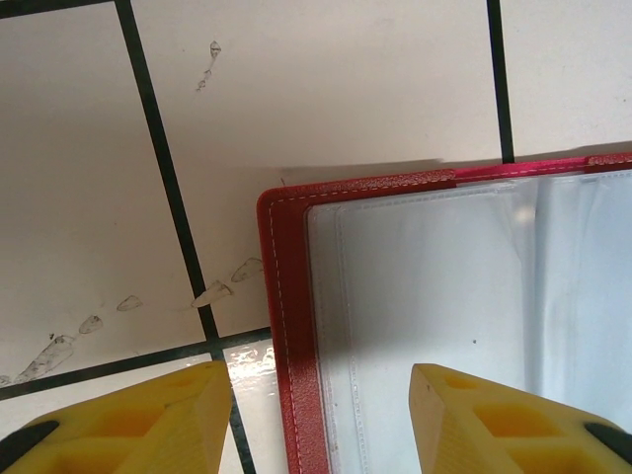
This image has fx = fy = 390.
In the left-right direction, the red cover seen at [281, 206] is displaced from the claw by 1.1 cm to the left.
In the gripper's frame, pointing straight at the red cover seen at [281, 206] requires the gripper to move up.
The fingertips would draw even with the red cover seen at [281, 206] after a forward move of 3.5 cm.
